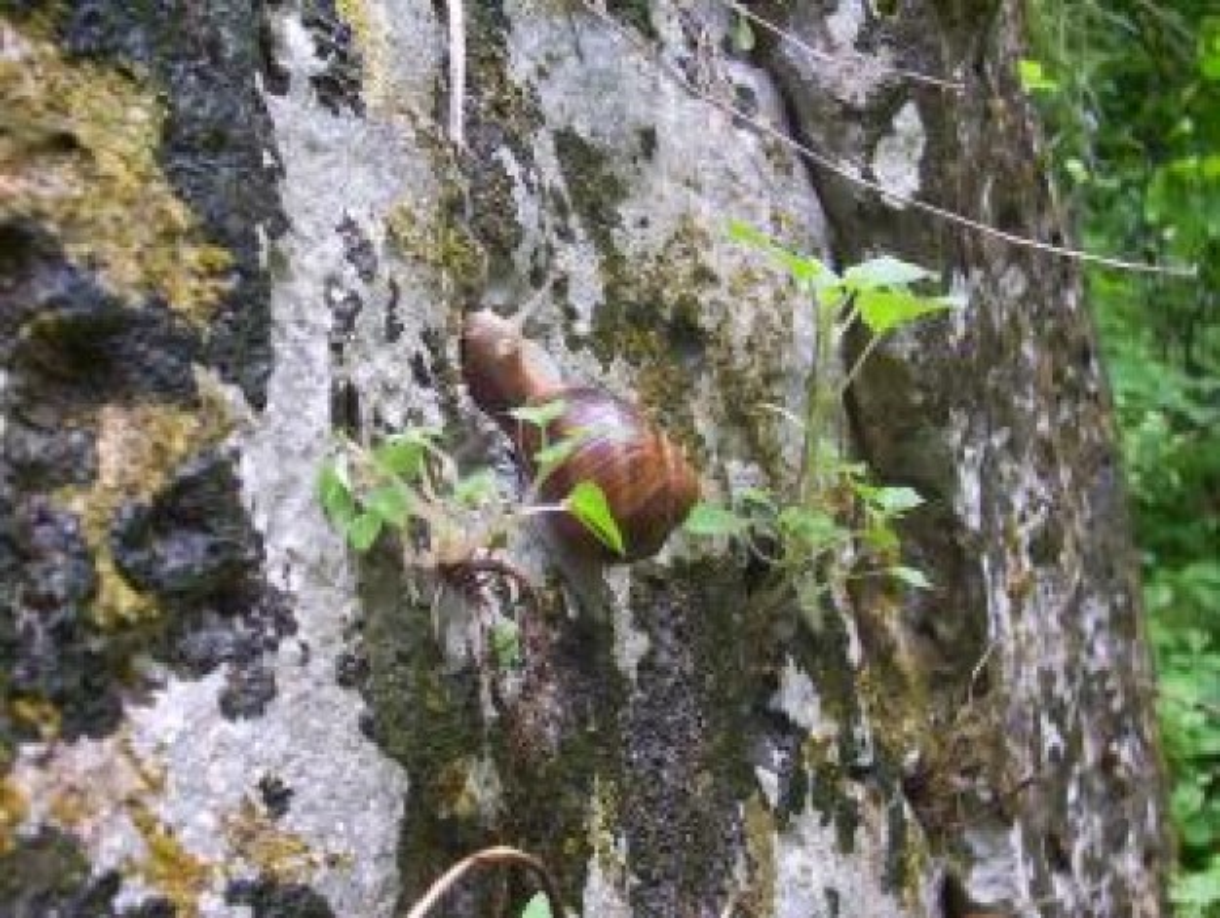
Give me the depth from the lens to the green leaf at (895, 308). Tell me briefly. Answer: Maybe 56.3cm.
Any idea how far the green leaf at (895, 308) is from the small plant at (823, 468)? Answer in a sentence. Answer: They're about 6.7cm apart.
